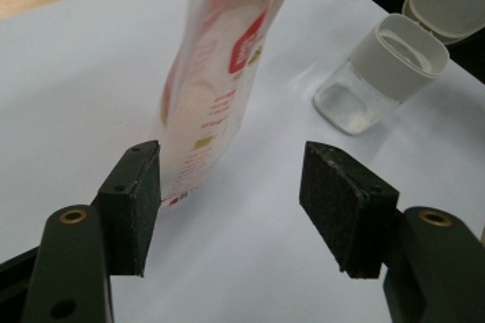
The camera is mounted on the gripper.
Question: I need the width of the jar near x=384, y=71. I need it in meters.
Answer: 0.069 m

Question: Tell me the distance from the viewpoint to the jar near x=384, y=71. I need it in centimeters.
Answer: 27.1 cm

